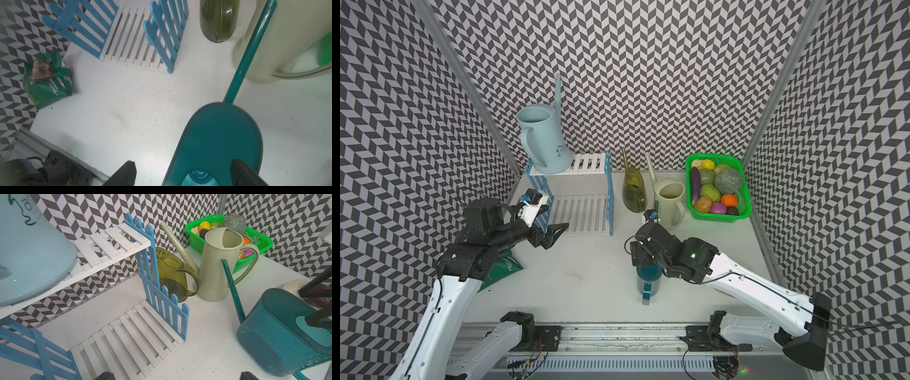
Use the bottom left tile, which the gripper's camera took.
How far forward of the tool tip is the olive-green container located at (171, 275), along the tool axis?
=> Around 405 mm.
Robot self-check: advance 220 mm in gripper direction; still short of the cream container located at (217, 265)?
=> Yes.
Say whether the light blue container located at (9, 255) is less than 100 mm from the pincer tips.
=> No.
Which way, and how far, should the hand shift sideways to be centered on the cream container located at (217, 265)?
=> 163 mm right.
